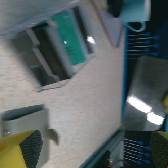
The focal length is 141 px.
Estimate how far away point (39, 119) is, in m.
0.237
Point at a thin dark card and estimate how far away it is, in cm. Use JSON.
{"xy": [150, 86], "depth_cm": 14.6}
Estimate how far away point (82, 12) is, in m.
0.233
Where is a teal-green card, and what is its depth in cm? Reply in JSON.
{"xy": [68, 38], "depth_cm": 22.6}
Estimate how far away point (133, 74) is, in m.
0.705
